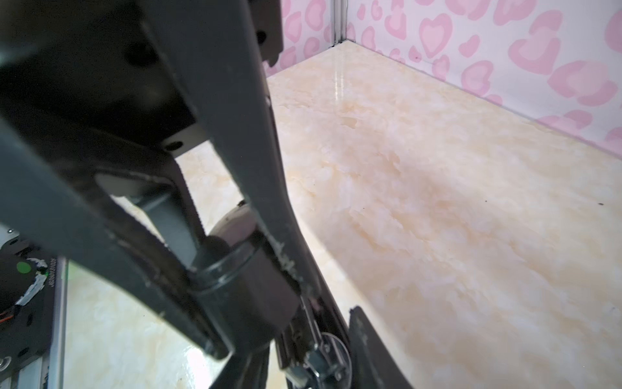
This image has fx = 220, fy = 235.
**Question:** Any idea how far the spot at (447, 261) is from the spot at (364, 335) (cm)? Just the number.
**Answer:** 22.9

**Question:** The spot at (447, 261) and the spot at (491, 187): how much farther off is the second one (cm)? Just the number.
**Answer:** 4.7

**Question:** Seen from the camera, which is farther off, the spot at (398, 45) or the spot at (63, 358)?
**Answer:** spot at (398, 45)

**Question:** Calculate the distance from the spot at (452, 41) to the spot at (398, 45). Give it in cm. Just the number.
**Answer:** 13.0

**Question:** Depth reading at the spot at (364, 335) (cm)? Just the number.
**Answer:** 7.4

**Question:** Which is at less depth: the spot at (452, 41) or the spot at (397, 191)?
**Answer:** spot at (397, 191)

